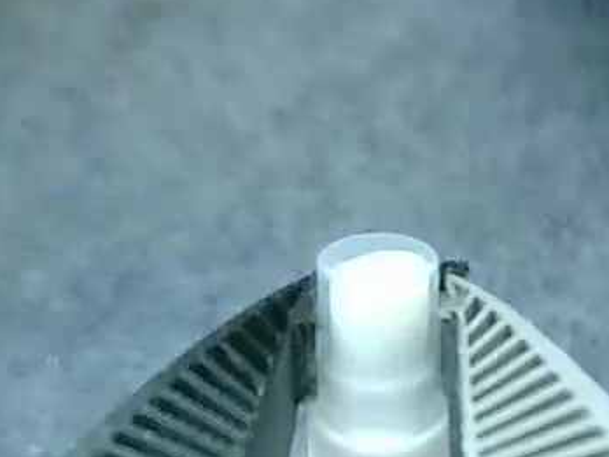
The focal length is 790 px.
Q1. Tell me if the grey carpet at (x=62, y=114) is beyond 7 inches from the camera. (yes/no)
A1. Yes

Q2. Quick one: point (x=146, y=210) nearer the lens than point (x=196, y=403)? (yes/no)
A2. No

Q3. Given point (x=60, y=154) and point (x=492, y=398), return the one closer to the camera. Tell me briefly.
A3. point (x=492, y=398)

